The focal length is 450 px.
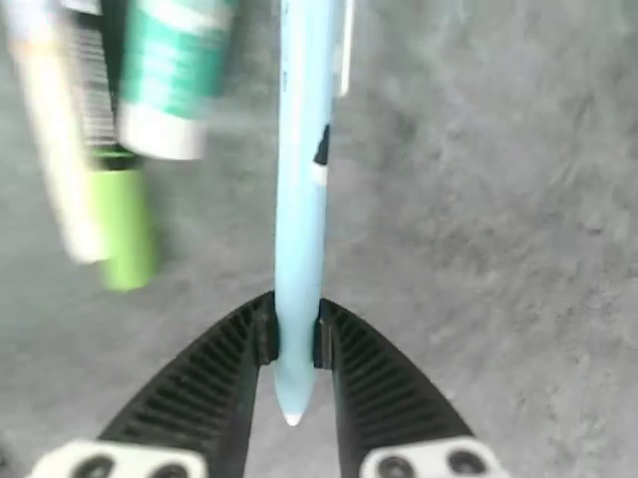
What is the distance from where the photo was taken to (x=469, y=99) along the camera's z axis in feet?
0.443

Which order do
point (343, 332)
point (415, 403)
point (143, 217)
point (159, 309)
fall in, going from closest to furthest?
point (415, 403) → point (343, 332) → point (143, 217) → point (159, 309)

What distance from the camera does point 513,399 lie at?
0.185 metres

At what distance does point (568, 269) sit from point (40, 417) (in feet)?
0.719

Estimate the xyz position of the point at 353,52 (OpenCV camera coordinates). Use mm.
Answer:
(7, -54, 129)

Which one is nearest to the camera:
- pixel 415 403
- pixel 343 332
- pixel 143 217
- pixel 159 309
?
pixel 415 403

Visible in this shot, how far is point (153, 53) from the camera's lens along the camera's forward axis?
0.114 metres

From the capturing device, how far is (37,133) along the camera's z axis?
0.455ft

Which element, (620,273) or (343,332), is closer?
(343,332)

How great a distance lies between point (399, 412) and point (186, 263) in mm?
98

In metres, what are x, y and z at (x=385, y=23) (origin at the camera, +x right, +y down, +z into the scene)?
(0.016, -0.061, 0.126)

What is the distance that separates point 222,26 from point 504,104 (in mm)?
85

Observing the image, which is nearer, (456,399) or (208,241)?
(208,241)

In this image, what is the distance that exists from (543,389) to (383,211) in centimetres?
10.4

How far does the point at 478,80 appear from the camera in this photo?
0.133m

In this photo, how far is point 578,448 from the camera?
0.197 metres

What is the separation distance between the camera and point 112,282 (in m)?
0.161

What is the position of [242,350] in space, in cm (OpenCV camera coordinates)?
(-2.0, 2.6, 10.7)

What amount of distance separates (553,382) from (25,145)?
0.208 m

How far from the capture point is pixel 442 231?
6.04 inches

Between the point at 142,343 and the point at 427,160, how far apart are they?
0.125 metres

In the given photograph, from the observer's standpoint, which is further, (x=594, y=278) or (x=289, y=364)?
(x=594, y=278)

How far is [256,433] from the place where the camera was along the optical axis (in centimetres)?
19.2
